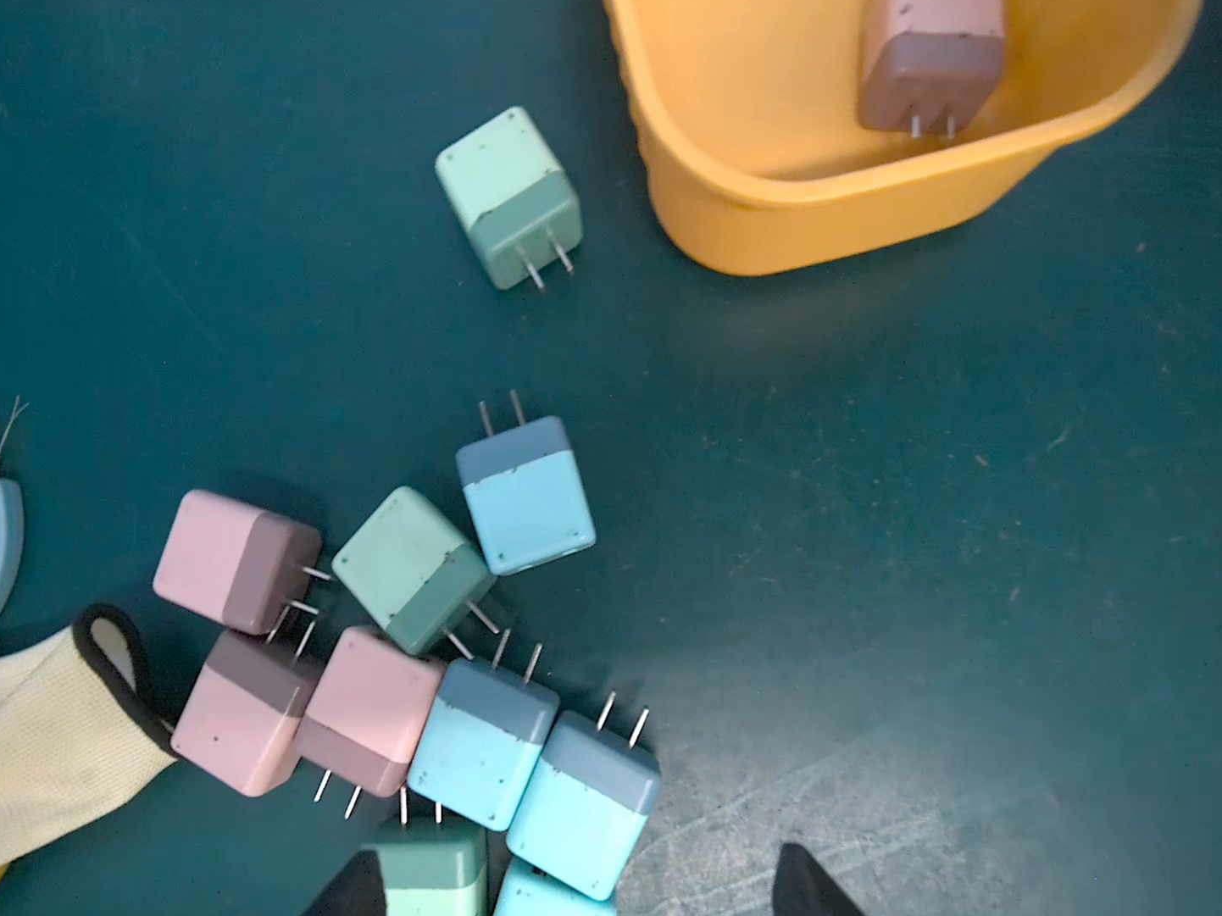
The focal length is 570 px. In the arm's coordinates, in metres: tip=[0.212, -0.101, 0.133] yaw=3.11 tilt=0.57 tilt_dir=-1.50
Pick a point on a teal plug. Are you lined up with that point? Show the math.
Teal plug: pixel (500, 174)
Going straight down, the gripper lands at: (600, 693)
Error right in the image ≈ -0.036 m
Error up in the image ≈ 0.181 m
Image right, in the arm's axes = (cos(yaw), sin(yaw)) = (cos(3.11), sin(3.11)) = (-1.000, 0.032)
Image up, in the arm's axes = (-sin(yaw), cos(yaw)) = (-0.032, -1.000)
Move = error right × image right + error up × image up = -0.036 × (-1.000, 0.032) + 0.181 × (-0.032, -1.000) = (0.030, -0.182) m
New position = tip + move = (0.212, -0.101) + (0.030, -0.182) = (0.242, -0.283) m
Length of the move = √(0.030² + (-0.182)²) = 0.184 m
Lined up (within 0.02 m)? 0.184 ≥ 0.02, so no
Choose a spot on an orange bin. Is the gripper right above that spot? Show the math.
Orange bin: pixel (783, 187)
Going straight down, the gripper lands at: (600, 693)
Error right in the image ≈ 0.054 m
Error up in the image ≈ 0.143 m
Image right, in the arm's axes = (cos(yaw), sin(yaw)) = (cos(3.11), sin(3.11)) = (-1.000, 0.032)
Image up, in the arm's axes = (-sin(yaw), cos(yaw)) = (-0.032, -1.000)
Move = error right × image right + error up × image up = 0.054 × (-1.000, 0.032) + 0.143 × (-0.032, -1.000) = (-0.059, -0.141) m
New position = tip + move = (0.212, -0.101) + (-0.059, -0.141) = (0.153, -0.242) m
Length of the move = √((-0.059)² + (-0.141)²) = 0.153 m
Lined up (within 0.02 m)? 0.153 ≥ 0.02, so no
